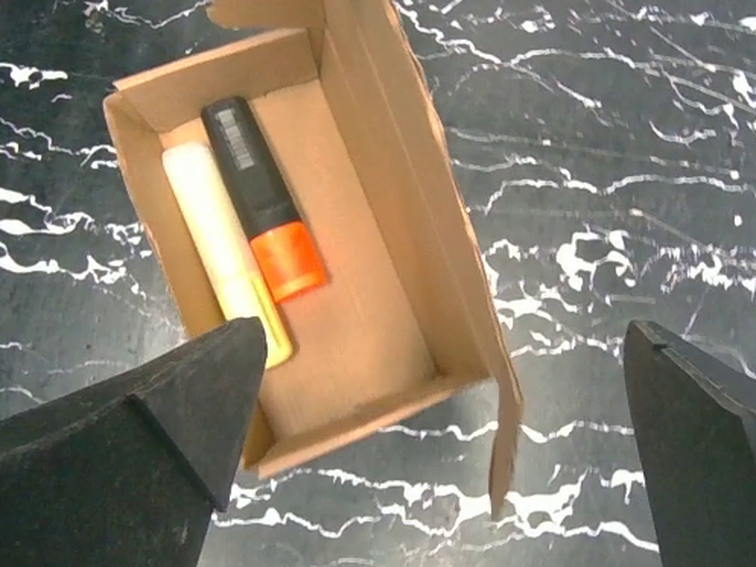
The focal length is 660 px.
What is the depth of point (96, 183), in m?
0.329
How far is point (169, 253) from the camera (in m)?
0.293
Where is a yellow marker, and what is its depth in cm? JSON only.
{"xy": [242, 294], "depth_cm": 31.3}
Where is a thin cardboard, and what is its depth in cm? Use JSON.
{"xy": [394, 329], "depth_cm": 33.8}
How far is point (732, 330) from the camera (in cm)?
36.6
